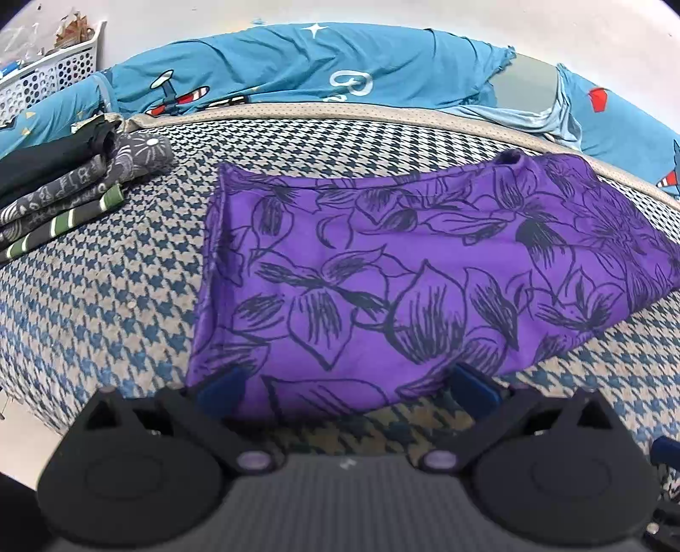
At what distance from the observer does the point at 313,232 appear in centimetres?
24.4

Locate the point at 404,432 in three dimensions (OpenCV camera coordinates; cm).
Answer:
(3.1, 7.5, 15.6)

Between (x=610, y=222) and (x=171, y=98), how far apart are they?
0.766 metres

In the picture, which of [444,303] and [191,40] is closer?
[444,303]

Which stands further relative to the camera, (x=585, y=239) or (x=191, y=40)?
(x=191, y=40)

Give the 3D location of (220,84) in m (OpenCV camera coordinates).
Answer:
(-0.245, -0.403, 0.481)

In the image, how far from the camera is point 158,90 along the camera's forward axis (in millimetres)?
485

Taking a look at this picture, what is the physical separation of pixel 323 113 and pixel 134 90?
1.513 feet

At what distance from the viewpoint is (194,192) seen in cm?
32.2

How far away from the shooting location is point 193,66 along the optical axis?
0.457 m

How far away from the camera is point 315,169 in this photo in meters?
0.349

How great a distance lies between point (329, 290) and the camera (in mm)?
204

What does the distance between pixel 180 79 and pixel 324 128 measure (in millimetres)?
362

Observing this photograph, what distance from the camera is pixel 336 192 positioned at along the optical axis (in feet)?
0.962

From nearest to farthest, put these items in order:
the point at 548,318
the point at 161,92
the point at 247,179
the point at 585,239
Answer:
the point at 548,318
the point at 585,239
the point at 247,179
the point at 161,92

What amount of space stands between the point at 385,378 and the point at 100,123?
0.488 metres

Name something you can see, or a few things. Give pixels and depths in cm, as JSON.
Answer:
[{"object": "purple garment", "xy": [425, 271], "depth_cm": 21.0}]

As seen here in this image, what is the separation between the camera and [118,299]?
8.20 inches
